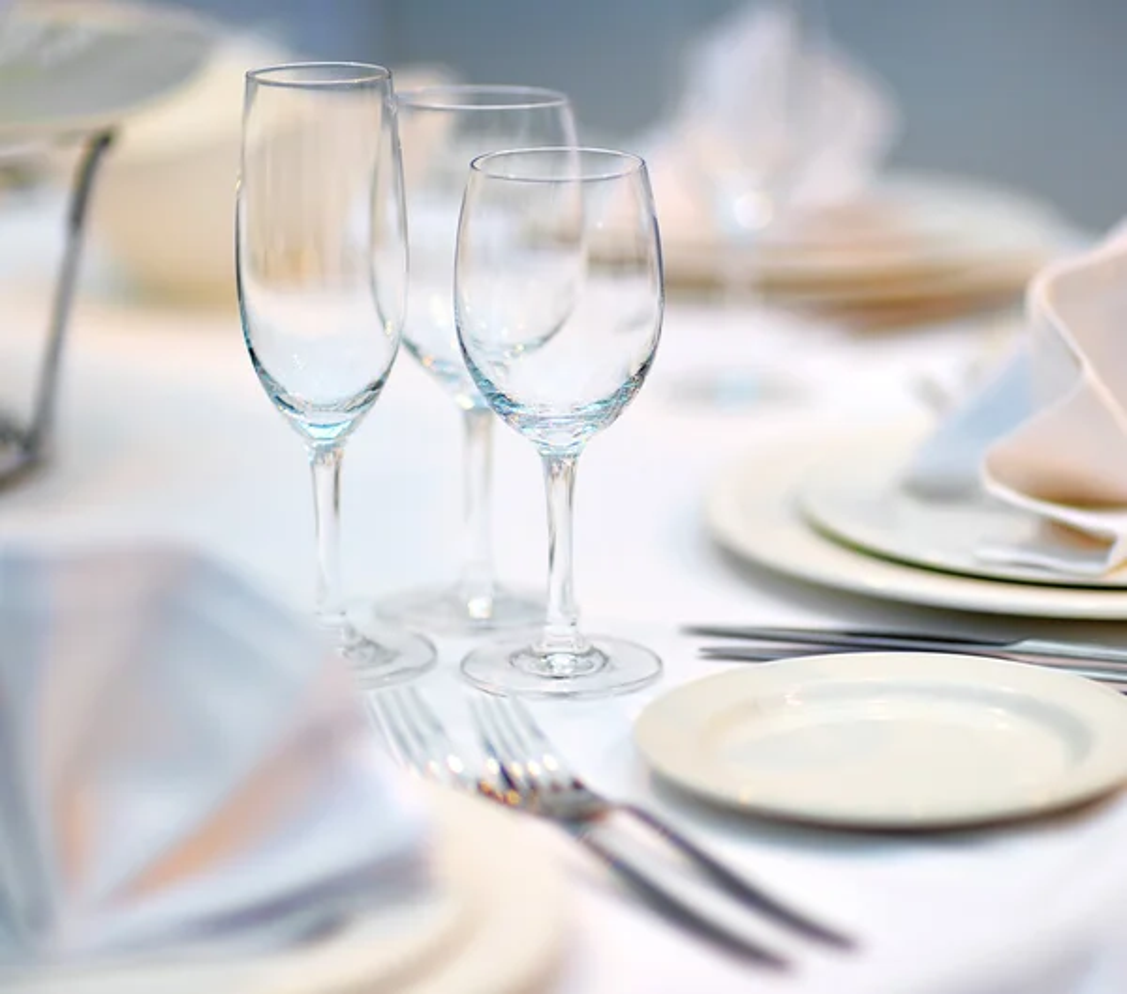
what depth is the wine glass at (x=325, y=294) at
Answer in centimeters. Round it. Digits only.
92
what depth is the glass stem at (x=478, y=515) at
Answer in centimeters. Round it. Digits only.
103
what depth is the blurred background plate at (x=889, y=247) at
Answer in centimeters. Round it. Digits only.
162
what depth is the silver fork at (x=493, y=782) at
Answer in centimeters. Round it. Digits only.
84
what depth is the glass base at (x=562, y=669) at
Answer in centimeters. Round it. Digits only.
93
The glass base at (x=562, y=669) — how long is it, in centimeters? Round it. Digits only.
7
